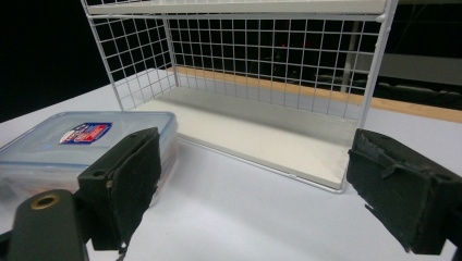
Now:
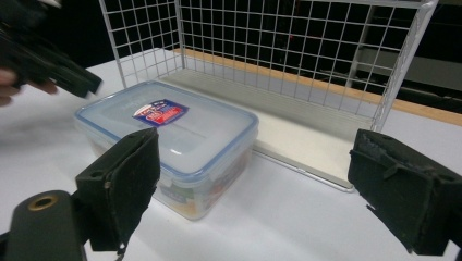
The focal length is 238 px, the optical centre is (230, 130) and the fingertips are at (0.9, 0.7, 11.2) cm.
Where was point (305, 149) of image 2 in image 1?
[295, 155]
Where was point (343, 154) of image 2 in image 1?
[333, 157]
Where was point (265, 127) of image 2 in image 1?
[256, 137]
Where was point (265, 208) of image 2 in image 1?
[257, 213]
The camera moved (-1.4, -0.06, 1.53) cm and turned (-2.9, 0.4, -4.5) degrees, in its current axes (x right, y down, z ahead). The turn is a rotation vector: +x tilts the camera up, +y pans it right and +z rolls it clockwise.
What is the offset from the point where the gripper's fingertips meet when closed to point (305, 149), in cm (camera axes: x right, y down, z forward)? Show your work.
Same point in image 1: (295, 155)
Lens distortion: small
Corrected for the turn = (295, 155) rotated by (2.9, -0.4, 4.5) degrees = (291, 148)
Parallax in x = 291 - 305 = -14 px
Pixels from centre = 291 - 230 = 61 px
Depth = (focal length * move right - pixels from centre * move ahead) / parallax = (238 * (-1.4) - 61 * 1.53) / (-14) = (-333.2 - 93.33) / (-14) = -426.53 / (-14) = 30.5 cm
Right of the camera = (x - centre x) * depth / focal length = (305 - 230) * 30.5 / 238 = 9.6 cm
Down from the camera = (y - centre y) * depth / focal length = (149 - 130) * 30.5 / 238 = 2.4 cm
Offset = (right, down, depth) - fingertips = (9.6, 2.4, 30.5) - (0.9, 0.7, 11.2) = (8.7, 1.7, 19.3) cm
Between the fingers? no
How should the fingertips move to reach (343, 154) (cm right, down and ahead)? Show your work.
Same point in image 1: (333, 157)
Lens distortion: small, but the parallax is too slight for a reliable depth
Depth ~ 29.3 cm
Right of the camera ~ 14.0 cm
Down from the camera ~ 3.1 cm
Offset = (right, down, depth) - fingertips = (14.0, 3.1, 29.3) - (0.9, 0.7, 11.2) = (13.1, 2.4, 18.1) cm
Between the fingers? no
